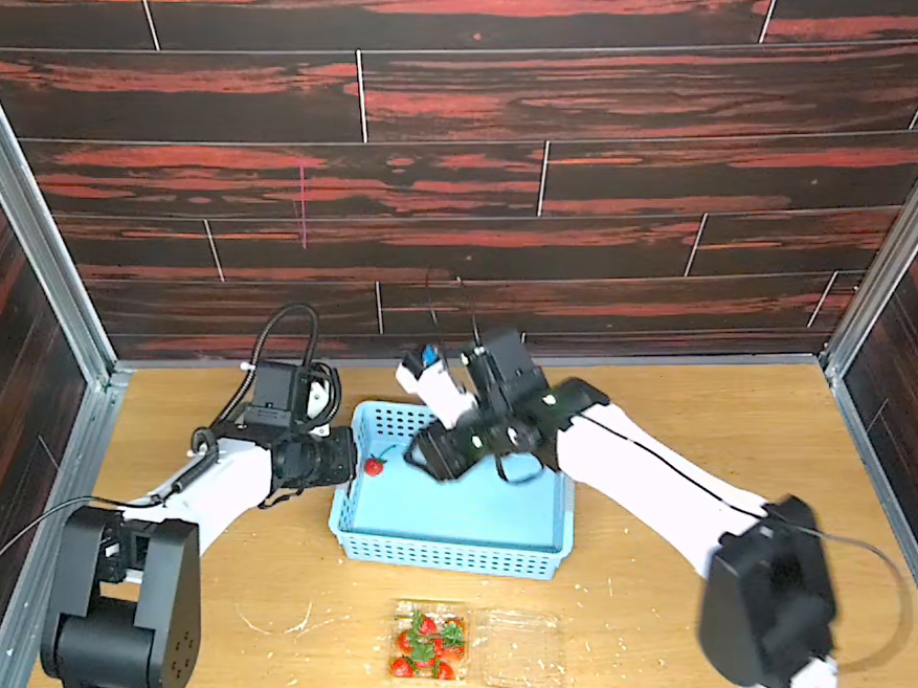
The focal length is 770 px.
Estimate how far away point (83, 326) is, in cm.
116.8
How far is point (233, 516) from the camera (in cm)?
66.9
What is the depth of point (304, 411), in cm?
83.0
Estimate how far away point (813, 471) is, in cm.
109.1
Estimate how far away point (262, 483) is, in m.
0.709
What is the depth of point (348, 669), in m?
0.912
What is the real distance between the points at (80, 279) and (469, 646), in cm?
77.5
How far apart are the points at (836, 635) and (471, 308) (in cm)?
72.5
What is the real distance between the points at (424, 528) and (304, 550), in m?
0.163
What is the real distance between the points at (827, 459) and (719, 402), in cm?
17.2
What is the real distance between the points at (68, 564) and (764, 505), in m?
0.506
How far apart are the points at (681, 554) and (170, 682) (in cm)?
39.7
